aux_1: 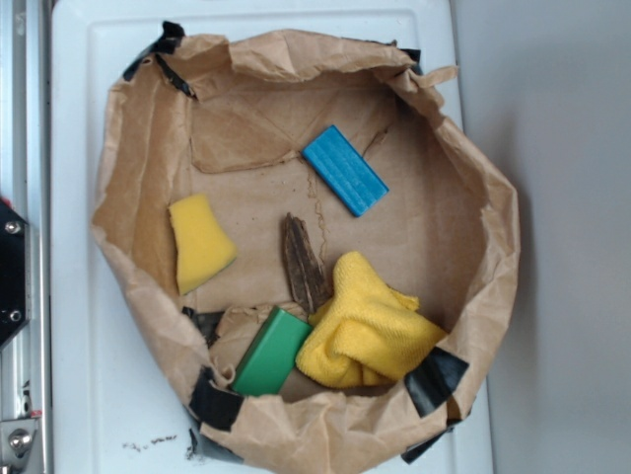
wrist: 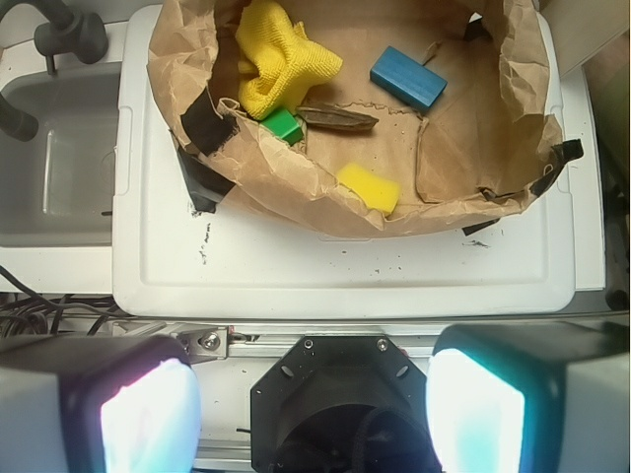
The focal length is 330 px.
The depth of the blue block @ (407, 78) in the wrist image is 271 millimetres.
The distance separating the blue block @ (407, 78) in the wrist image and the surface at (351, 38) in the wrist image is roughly 67 millimetres.
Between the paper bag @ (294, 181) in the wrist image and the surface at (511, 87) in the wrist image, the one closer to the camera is the paper bag @ (294, 181) in the wrist image.
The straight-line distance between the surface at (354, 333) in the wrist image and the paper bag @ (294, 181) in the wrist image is 158 millimetres.
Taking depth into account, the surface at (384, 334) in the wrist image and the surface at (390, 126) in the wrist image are 181 millimetres apart.
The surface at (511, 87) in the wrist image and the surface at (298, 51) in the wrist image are 146 millimetres apart.
